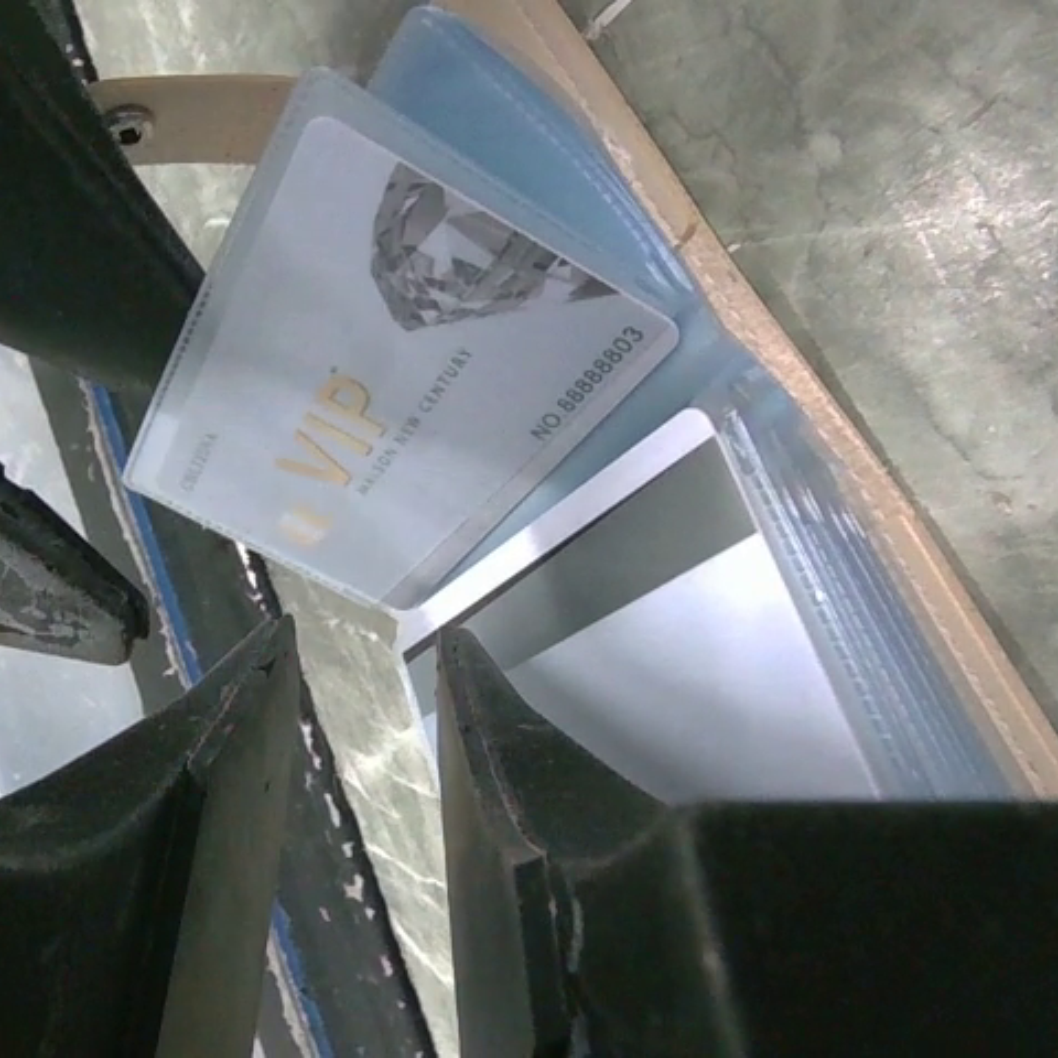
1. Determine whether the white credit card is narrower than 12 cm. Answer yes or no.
yes
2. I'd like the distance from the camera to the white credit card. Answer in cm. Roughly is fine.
13 cm
